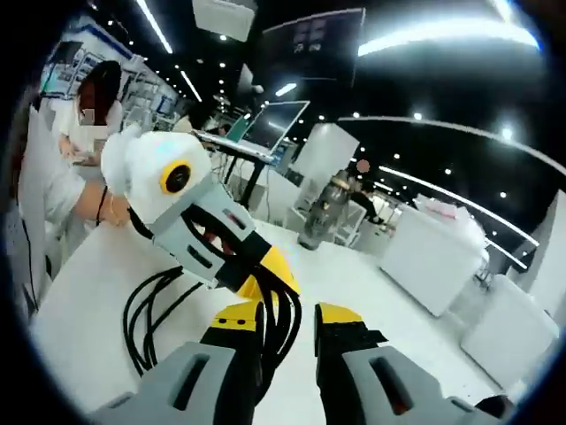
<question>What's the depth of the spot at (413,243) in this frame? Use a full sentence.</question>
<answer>The distance between the lens and the spot at (413,243) is 22.8 in.</answer>
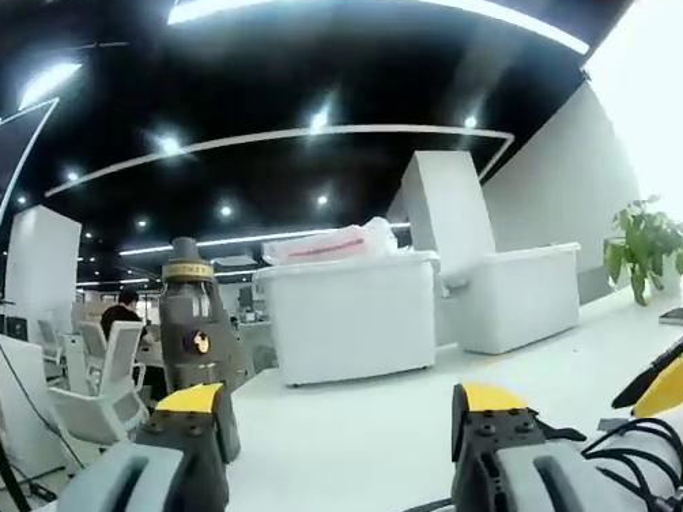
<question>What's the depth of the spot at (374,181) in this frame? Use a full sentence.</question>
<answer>The distance between the lens and the spot at (374,181) is 161.1 in.</answer>
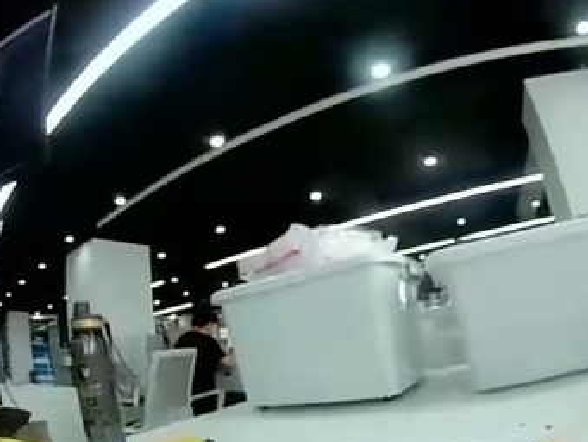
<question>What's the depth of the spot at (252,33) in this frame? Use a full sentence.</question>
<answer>The distance between the lens and the spot at (252,33) is 96.0 in.</answer>
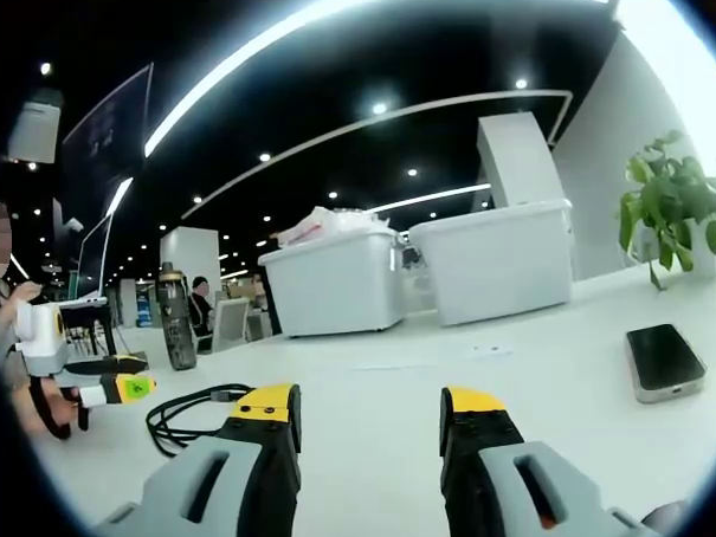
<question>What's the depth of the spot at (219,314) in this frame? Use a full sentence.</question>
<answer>The distance between the lens and the spot at (219,314) is 52.6 in.</answer>
